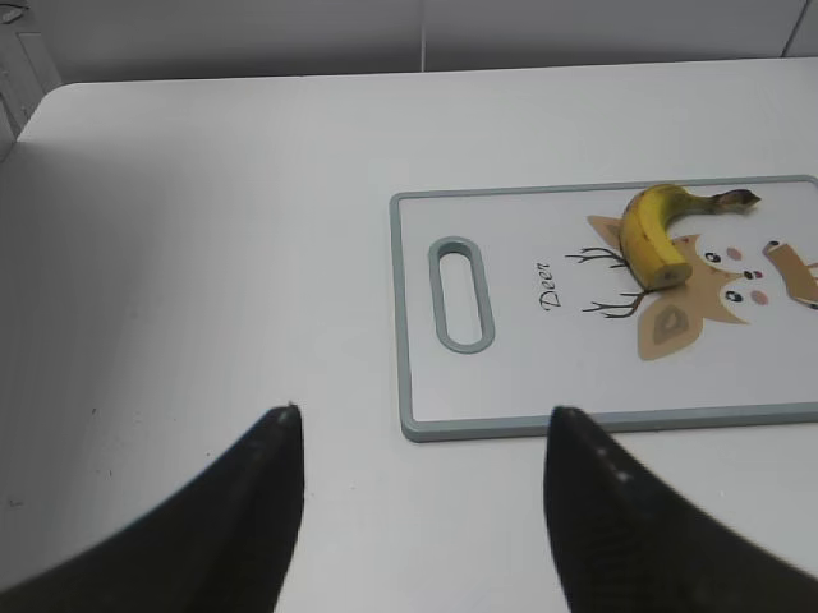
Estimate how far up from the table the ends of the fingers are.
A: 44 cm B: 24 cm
B
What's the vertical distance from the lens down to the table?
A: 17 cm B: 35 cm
B
